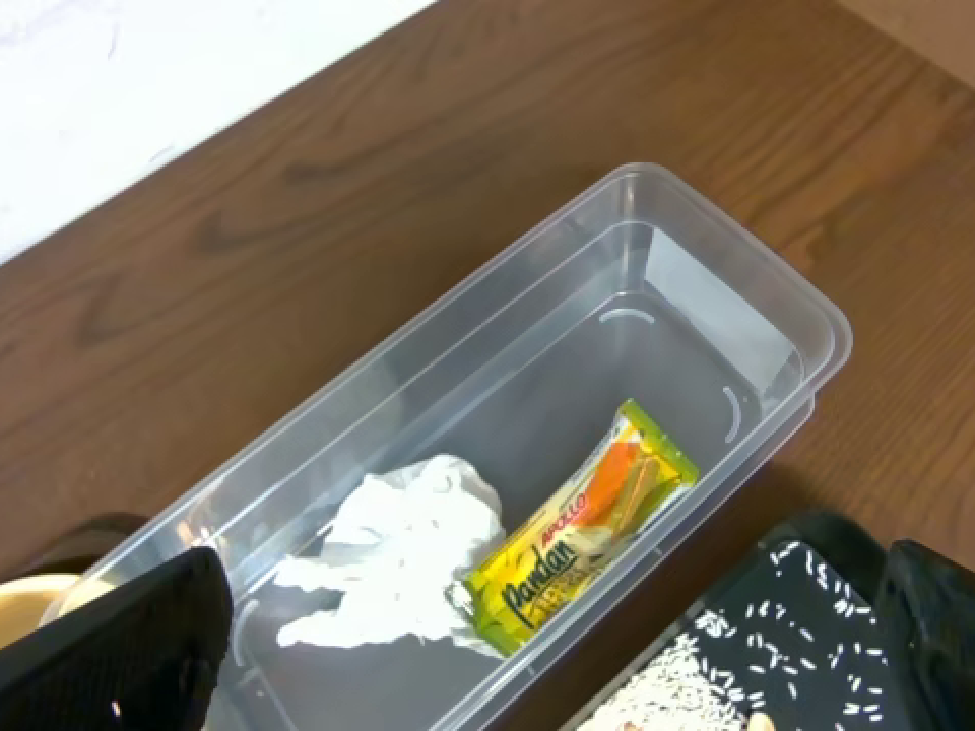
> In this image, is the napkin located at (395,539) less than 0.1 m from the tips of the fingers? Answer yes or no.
no
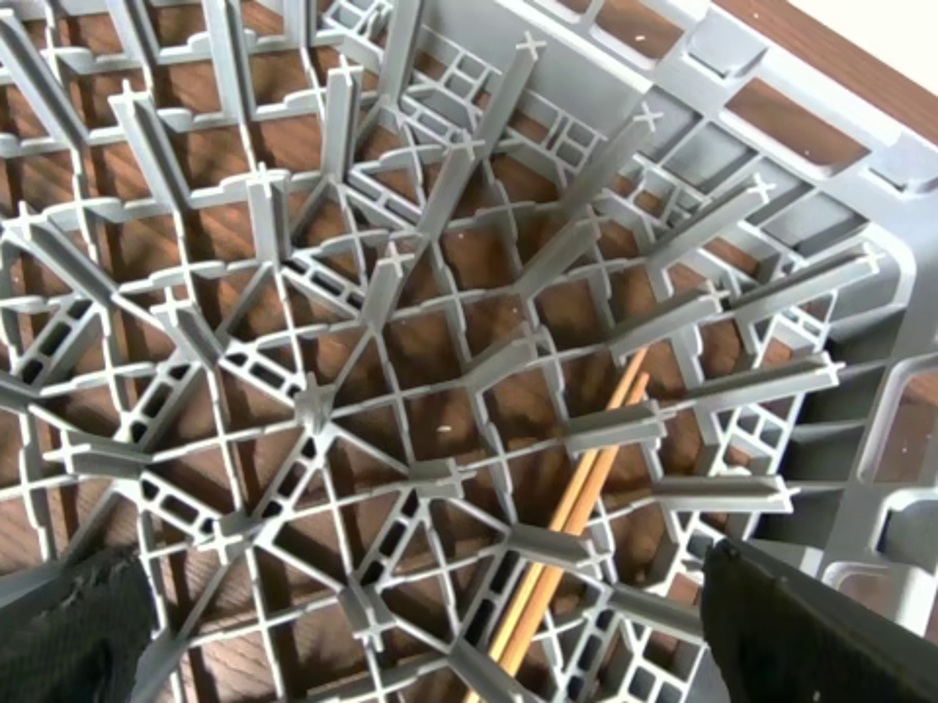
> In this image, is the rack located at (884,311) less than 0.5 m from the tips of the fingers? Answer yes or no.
yes
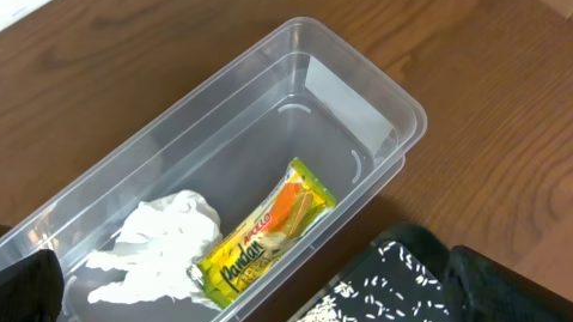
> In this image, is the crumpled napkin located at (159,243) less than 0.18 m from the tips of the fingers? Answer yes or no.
no
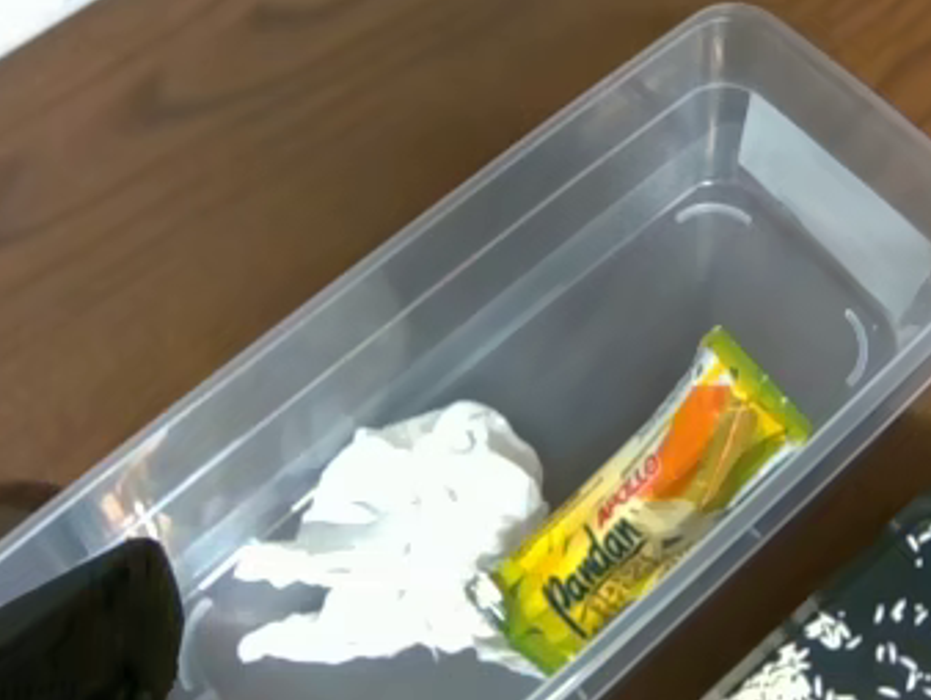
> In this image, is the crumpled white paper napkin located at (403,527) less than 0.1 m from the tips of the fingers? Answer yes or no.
no
